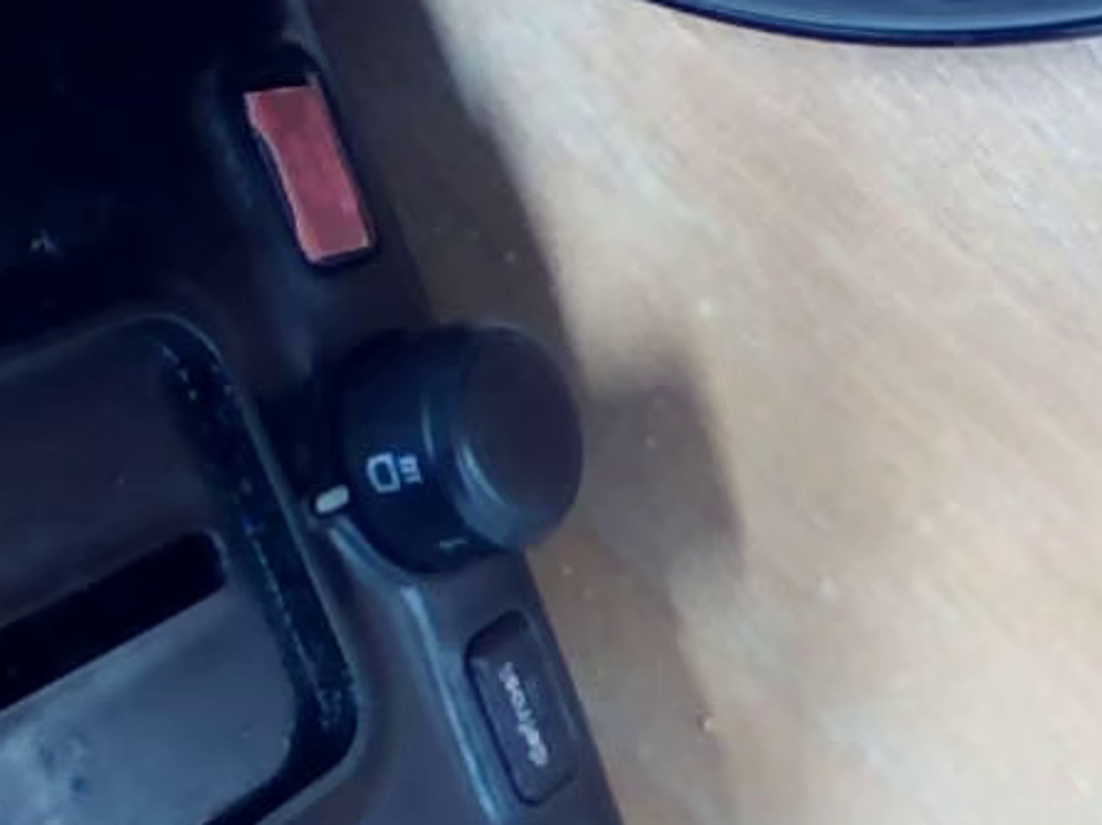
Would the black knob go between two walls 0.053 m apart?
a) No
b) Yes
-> b
